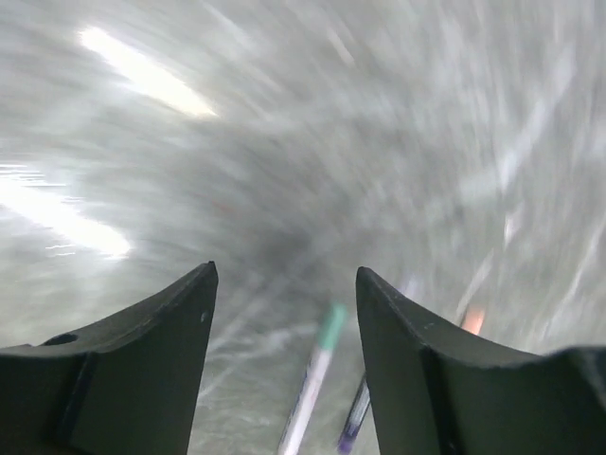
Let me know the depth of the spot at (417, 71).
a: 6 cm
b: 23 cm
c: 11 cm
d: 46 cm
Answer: b
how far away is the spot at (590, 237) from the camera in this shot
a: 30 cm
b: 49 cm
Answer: a
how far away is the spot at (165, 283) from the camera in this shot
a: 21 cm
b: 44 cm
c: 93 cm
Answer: a
